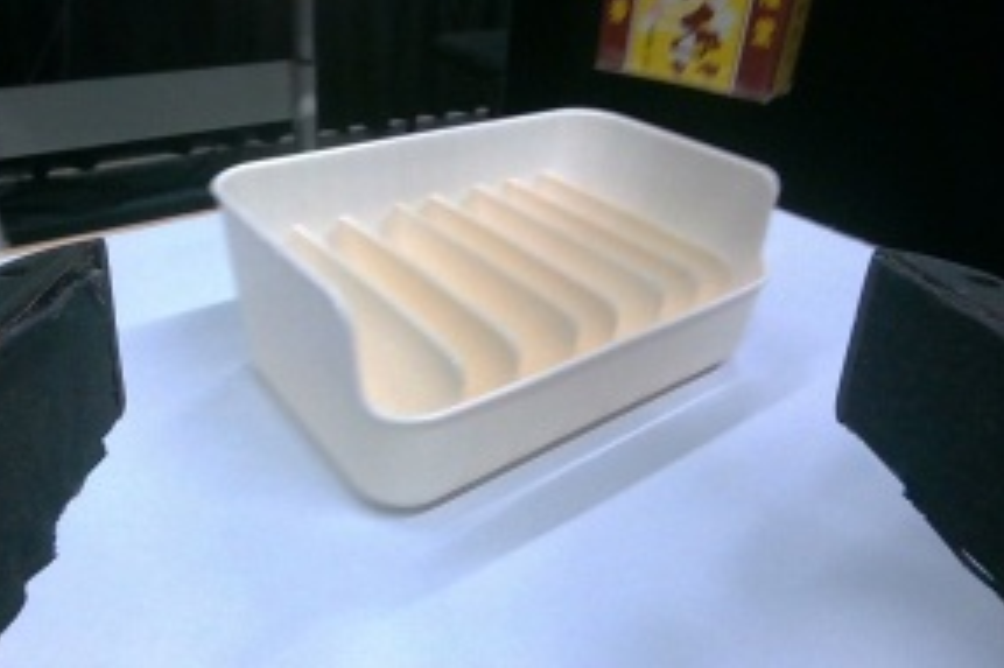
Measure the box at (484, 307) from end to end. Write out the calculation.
Real size ≈ 24.0 cm
Edge pixels: (249, 349), (759, 260)
Apparent size = sqrt((759 - 249)^2 + (349 - 260)^2) = 518 px
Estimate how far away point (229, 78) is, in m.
1.853
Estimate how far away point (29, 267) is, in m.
0.080
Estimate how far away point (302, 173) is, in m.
0.344
